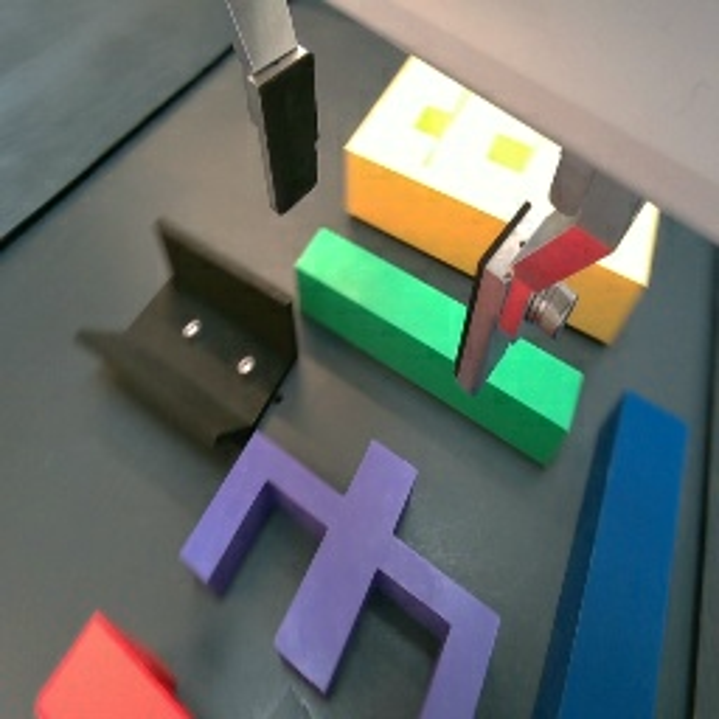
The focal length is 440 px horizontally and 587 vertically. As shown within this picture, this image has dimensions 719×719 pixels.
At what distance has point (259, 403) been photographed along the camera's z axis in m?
0.302

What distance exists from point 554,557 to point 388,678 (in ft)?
0.373

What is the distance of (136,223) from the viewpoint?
389 mm

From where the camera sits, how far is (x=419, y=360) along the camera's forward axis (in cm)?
30.1

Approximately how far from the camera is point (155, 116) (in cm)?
46.5

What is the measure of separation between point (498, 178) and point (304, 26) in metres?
0.354

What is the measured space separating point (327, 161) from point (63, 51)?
0.259 metres

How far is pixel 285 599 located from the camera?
25.0 cm

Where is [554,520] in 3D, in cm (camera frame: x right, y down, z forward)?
(12.8, 7.6, 27.3)

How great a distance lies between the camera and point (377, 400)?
1.020 feet

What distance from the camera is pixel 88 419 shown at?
301 mm

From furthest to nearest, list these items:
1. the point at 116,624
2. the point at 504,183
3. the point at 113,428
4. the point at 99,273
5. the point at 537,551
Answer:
the point at 99,273 > the point at 504,183 > the point at 113,428 > the point at 537,551 > the point at 116,624

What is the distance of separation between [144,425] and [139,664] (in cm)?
14.6

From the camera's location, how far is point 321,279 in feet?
1.021

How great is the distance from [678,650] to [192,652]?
0.268 metres

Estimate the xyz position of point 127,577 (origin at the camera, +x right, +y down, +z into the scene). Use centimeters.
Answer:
(-13.1, 9.6, 25.4)

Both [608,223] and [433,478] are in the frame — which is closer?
[608,223]

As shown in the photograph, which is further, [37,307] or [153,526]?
[37,307]

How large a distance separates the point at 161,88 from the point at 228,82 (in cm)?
7.4

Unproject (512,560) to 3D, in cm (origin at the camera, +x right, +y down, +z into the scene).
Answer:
(9.7, 9.1, 26.2)

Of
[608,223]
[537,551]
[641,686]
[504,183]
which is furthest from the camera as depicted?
[504,183]

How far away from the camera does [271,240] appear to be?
0.382 m

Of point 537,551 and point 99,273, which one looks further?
point 99,273
